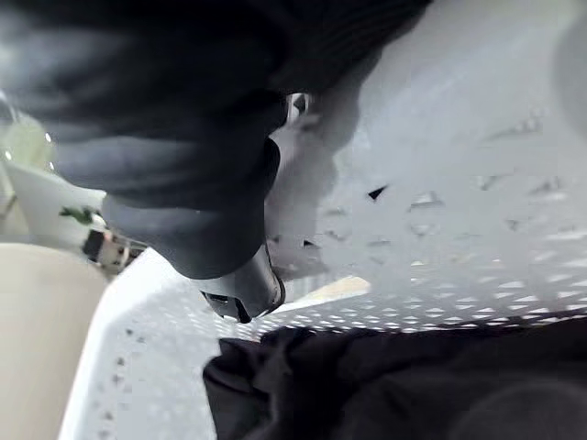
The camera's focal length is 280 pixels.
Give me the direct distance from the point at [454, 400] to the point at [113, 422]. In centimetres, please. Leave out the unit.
20.6
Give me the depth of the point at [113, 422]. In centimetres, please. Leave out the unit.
18.2
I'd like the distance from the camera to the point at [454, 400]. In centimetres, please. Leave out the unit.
12.7
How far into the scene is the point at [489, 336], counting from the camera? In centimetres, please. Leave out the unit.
13.9
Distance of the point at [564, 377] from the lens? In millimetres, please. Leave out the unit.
114
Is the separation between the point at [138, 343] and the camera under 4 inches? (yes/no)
No
